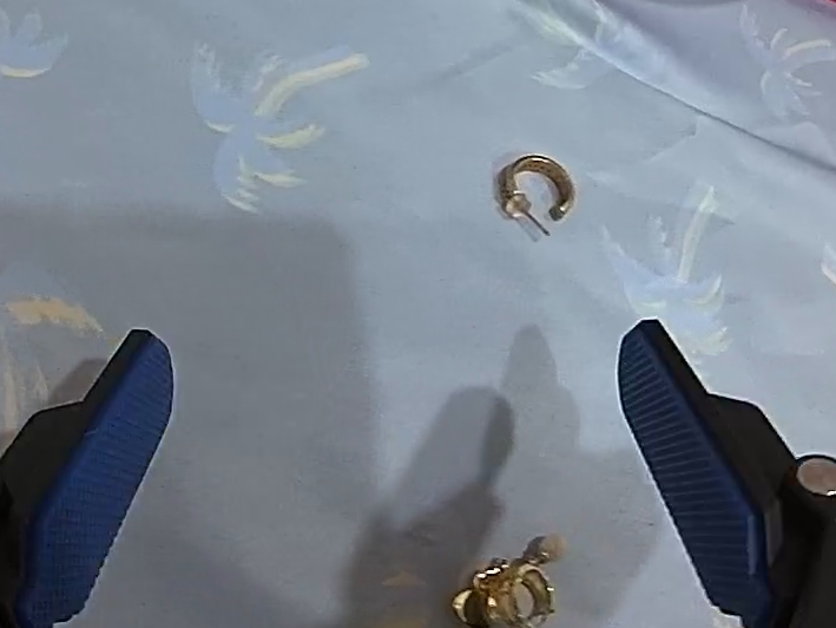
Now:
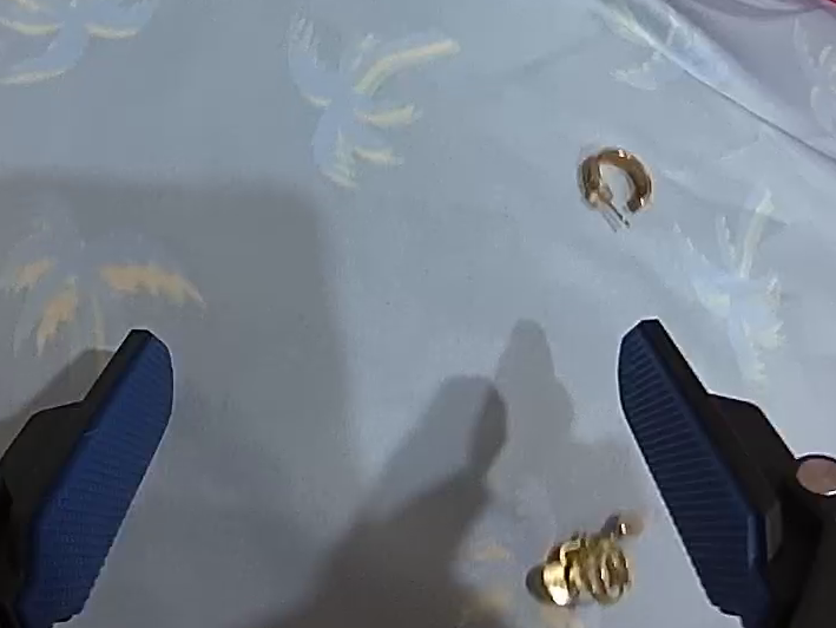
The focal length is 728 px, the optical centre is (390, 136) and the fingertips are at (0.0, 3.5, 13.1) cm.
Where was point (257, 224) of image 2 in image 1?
[158, 253]
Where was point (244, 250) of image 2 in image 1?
[144, 279]
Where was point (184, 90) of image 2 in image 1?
[89, 124]
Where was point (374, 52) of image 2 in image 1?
[277, 73]
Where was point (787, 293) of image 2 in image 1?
[732, 295]
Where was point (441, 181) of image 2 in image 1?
[346, 199]
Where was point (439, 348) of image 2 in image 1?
[344, 370]
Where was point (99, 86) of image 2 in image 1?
[11, 125]
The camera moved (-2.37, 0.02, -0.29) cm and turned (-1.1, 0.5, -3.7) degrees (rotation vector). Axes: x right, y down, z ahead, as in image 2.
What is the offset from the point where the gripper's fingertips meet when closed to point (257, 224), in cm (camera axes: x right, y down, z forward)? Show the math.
Same point in image 1: (158, 253)
Lens distortion: too large to triangulate
Depth by eye: about 14.8 cm
Right of the camera = (x - centre x) * depth / focal length = (257 - 390) * 14.8 / 728 = -2.7 cm
Down from the camera = (y - centre y) * depth / focal length = (224 - 136) * 14.8 / 728 = 1.8 cm
Offset = (right, down, depth) - fingertips = (-2.7, 1.8, 14.8) - (0.0, 3.5, 13.1) = (-2.7, -1.7, 1.7) cm
Between the fingers? no
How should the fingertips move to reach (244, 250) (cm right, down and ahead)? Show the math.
Same point in image 1: (144, 279)
Lens distortion: too large to triangulate
Depth by eye: about 14.4 cm
Right of the camera = (x - centre x) * depth / focal length = (244 - 390) * 14.4 / 728 = -2.9 cm
Down from the camera = (y - centre y) * depth / focal length = (250 - 136) * 14.4 / 728 = 2.3 cm
Offset = (right, down, depth) - fingertips = (-2.9, 2.3, 14.4) - (0.0, 3.5, 13.1) = (-2.9, -1.2, 1.3) cm
Between the fingers? no
